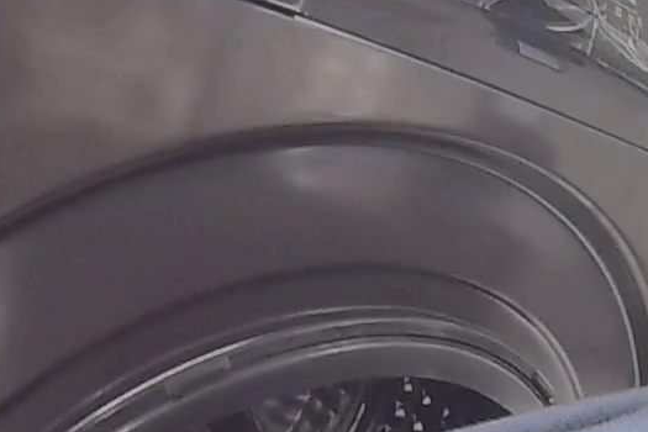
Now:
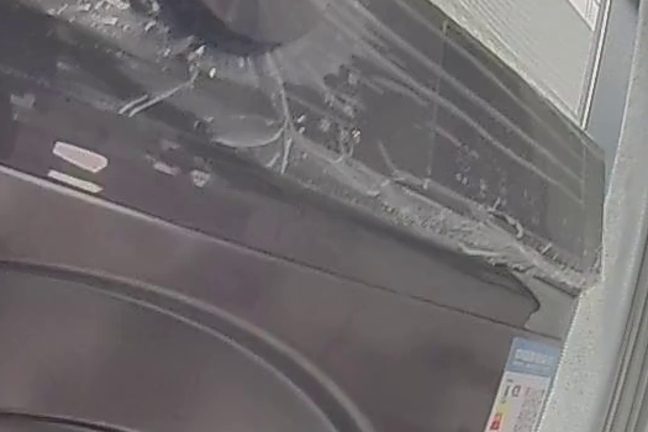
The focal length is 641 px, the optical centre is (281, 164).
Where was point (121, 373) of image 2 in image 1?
[474, 229]
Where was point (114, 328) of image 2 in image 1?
[472, 190]
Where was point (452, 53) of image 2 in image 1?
out of view
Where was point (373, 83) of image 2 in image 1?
out of view
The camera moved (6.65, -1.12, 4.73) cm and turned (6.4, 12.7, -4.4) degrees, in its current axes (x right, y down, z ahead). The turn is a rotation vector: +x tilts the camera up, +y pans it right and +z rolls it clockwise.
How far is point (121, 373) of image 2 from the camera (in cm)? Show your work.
Match in image 1: (474, 229)
Lens distortion: too large to triangulate
Depth by eye ≈ 19.2 cm
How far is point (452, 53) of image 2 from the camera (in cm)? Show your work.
Match in image 1: out of view, so can't triangulate
Depth by eye ≈ 27.0 cm
